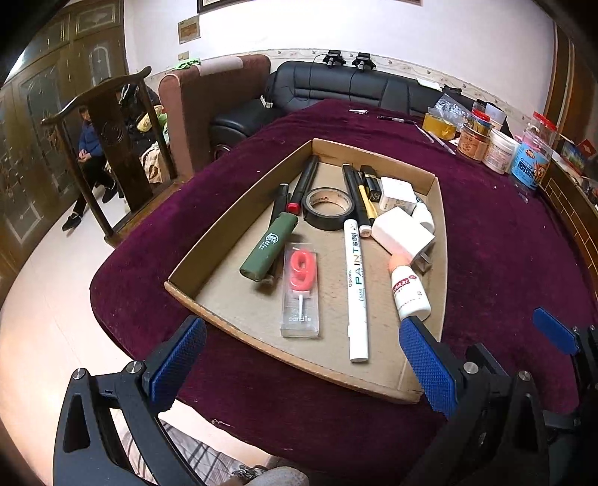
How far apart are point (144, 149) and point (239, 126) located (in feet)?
2.575

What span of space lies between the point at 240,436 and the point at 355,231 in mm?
208

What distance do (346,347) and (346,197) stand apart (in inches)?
6.58

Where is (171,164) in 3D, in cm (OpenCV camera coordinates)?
(-52.5, -36.1, 78.1)

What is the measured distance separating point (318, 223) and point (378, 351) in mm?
141

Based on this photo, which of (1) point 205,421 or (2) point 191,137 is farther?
(2) point 191,137

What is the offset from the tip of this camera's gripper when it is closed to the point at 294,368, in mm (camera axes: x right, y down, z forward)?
(-4, 49, 22)

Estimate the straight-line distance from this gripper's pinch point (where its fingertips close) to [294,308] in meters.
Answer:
0.051

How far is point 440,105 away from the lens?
1.022 m

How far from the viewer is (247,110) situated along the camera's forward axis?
1.251 meters

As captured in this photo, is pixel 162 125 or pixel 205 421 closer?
pixel 205 421

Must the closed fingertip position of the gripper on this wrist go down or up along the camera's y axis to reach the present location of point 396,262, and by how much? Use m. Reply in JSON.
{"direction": "up", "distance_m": 0.026}

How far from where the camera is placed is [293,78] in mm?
1275

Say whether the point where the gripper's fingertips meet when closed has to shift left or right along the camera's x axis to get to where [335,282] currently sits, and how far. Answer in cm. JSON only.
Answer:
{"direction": "right", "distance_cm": 3.2}

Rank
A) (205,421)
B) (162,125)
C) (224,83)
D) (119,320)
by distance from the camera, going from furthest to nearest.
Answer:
(162,125) > (224,83) > (119,320) > (205,421)

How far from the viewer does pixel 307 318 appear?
17.3 cm

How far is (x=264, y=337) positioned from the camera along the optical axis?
0.171 meters

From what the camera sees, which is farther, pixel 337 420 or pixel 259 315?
pixel 259 315

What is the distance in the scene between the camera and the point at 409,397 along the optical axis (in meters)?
0.109

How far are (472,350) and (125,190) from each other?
928 millimetres

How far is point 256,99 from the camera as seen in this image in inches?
54.55

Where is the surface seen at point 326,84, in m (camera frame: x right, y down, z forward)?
(0.174, -1.133, 1.237)

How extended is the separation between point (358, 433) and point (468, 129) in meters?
0.644

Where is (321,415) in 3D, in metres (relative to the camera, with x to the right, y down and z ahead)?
(0.015, 0.113, 0.130)

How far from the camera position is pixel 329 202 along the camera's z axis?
0.276 metres

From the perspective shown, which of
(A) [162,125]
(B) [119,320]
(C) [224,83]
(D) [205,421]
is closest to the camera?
(D) [205,421]

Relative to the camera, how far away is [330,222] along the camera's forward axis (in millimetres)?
238
